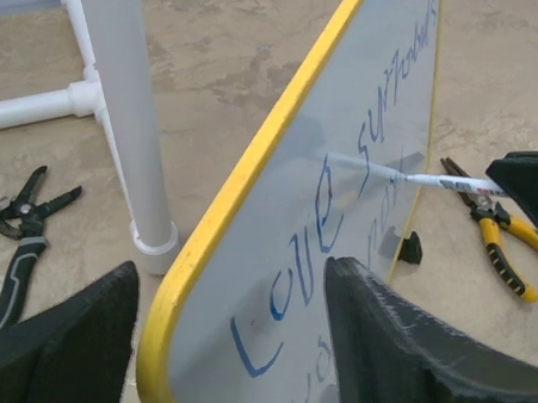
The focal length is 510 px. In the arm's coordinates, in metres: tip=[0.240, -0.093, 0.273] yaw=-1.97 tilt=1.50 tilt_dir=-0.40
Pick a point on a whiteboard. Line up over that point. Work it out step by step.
Whiteboard: pixel (236, 379)
Going straight down, the gripper lands at: (240, 266)
Offset right in the picture ~ 0.001 m
Offset up in the picture ~ -0.022 m
Picture right, in the arm's axes = (cos(yaw), sin(yaw)) = (cos(-1.97), sin(-1.97)) = (-0.389, -0.921)
Picture up, in the arm's axes = (-sin(yaw), cos(yaw)) = (0.921, -0.389)
Move = offset right * picture right + offset up * picture up = 0.001 * (-0.389, -0.921) + (-0.022) * (0.921, -0.389) = (-0.021, 0.008) m
Target = tip + move = (0.240, -0.093) + (-0.021, 0.008) = (0.219, -0.085) m
Distance to move = sqrt((-0.021)**2 + 0.008**2) = 0.022 m
Already lined up (within 0.02 m)? 0.022 >= 0.02, so no
